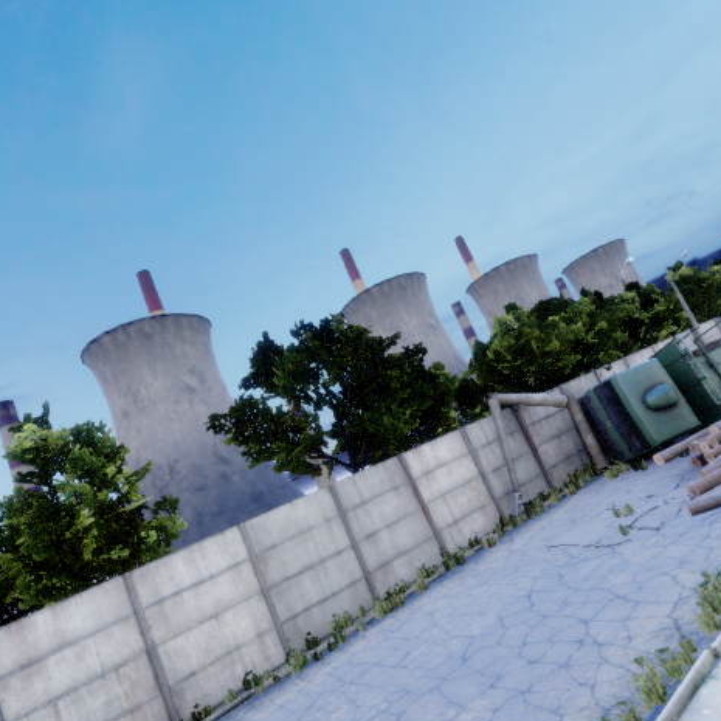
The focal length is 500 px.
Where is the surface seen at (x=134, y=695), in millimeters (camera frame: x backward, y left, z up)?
(-10855, 5061, -7558)

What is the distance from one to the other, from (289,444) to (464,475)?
6881 millimetres

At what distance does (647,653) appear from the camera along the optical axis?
647 cm

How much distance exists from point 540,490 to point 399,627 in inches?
369

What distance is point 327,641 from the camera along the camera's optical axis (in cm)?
1238

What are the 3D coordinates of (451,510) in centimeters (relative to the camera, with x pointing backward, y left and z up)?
(-1656, -313, -519)

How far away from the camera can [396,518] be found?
15.6 m

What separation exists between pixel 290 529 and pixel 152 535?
4216 mm

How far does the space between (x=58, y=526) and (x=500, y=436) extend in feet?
46.7

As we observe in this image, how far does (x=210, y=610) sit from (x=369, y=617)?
4132 millimetres

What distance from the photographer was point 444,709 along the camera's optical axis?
7.23 m

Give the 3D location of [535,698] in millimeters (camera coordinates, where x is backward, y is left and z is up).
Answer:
(-6535, -2411, -4663)

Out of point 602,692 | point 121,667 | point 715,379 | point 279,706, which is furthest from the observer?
point 715,379

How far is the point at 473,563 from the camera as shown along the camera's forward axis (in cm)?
1424

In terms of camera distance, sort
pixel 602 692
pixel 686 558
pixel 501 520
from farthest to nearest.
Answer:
pixel 501 520, pixel 686 558, pixel 602 692

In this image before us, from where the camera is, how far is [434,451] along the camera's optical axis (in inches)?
680

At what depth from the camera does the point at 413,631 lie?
10916 mm

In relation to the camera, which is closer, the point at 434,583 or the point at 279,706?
the point at 279,706

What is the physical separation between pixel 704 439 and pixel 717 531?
5.48m

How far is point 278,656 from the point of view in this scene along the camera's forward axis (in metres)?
12.4

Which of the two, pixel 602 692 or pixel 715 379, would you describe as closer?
pixel 602 692

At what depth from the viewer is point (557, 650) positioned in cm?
753
